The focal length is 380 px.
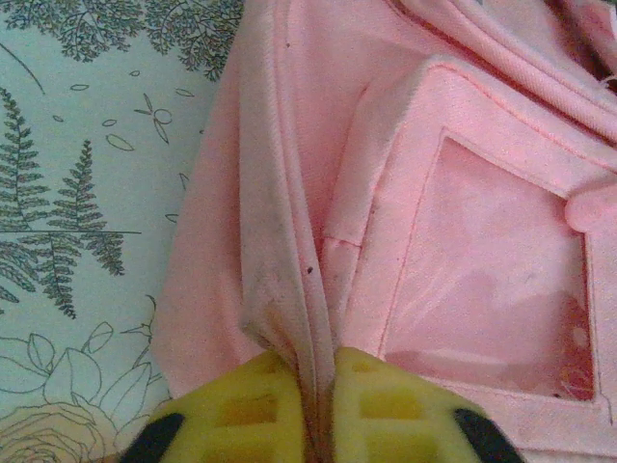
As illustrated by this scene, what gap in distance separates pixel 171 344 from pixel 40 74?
105 millimetres

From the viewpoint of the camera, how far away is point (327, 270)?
0.135 metres

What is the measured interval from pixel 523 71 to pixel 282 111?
0.160 m

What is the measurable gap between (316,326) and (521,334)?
7.09 inches

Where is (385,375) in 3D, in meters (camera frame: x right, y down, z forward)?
(0.015, 0.029, 0.075)

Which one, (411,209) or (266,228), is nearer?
(266,228)

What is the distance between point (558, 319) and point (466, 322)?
0.071 m

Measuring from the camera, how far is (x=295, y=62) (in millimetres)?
169

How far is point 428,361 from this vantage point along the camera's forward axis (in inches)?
7.28

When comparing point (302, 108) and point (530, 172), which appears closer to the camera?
point (302, 108)

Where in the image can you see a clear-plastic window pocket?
[492, 290]

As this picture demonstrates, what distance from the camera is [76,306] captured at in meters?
0.122

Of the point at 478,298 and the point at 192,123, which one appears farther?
the point at 478,298

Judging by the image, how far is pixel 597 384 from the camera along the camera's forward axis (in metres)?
0.209

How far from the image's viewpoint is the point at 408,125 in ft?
0.529

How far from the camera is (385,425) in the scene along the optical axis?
0.060m

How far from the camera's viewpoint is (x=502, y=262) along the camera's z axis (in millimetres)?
214

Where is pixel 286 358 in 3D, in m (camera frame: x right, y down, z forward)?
(-0.006, 0.029, 0.086)
